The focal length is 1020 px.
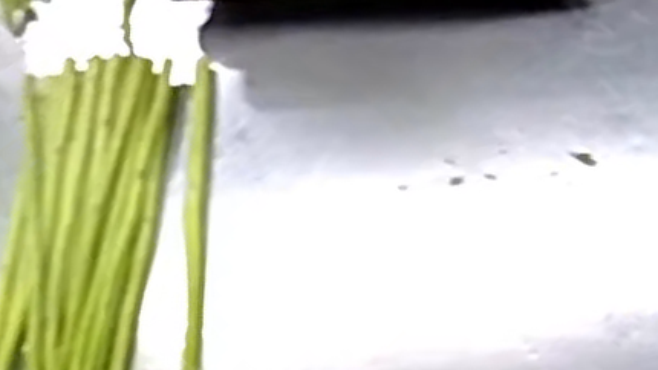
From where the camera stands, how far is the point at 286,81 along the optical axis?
797 millimetres

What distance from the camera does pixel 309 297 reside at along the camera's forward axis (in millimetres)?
712

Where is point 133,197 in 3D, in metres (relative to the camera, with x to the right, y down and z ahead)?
(-0.138, 0.009, 0.749)

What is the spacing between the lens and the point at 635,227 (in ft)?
2.271

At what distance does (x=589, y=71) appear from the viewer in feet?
2.467

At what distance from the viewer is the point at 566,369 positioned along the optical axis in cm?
66.0

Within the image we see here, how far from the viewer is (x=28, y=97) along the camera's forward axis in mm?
822

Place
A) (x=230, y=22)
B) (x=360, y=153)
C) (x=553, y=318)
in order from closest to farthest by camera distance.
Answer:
1. (x=553, y=318)
2. (x=360, y=153)
3. (x=230, y=22)

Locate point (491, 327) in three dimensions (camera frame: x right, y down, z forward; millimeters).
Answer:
(110, 97, 684)

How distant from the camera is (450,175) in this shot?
73.3 cm

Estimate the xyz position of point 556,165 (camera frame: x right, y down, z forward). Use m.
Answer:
(0.164, -0.014, 0.725)

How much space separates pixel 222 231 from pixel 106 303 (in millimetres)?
92

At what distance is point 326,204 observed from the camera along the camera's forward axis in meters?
0.742

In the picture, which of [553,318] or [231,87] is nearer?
[553,318]

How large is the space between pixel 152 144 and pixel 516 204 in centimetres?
27.2

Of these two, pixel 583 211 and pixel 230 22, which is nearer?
pixel 583 211

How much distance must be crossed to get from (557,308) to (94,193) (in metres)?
0.337

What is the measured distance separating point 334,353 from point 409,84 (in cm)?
22.0

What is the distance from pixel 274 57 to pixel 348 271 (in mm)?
193

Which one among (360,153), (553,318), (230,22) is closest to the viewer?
(553,318)

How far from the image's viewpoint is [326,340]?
2.284 feet

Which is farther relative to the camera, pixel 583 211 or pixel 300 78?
pixel 300 78

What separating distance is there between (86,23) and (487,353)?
16.87 inches
